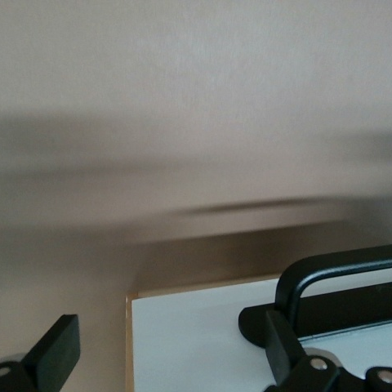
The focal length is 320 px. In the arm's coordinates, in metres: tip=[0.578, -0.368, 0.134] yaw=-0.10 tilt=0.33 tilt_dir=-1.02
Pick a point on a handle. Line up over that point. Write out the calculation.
Handle: at (371, 265)
Spot straight below the gripper: (150, 214)
Error right in the image ≈ 0.125 m
Error up in the image ≈ 0.008 m, after correcting for the viewing angle (in raw pixels, the point is below the landing spot)
Image right, in the arm's axes = (cos(yaw), sin(yaw)) = (cos(-0.10), sin(-0.10)) = (0.995, -0.100)
Image up, in the arm's axes = (-sin(yaw), cos(yaw)) = (0.100, 0.995)
Move = error right × image right + error up × image up = 0.125 × (0.995, -0.100) + 0.008 × (0.100, 0.995) = (0.125, -0.005) m
Goal = tip + move = (0.578, -0.368) + (0.125, -0.005) = (0.703, -0.373) m
Length of the move = √(0.125² + (-0.005)²) = 0.125 m
Lined up before moving (within 0.02 m)? 0.125 ≥ 0.02, so no
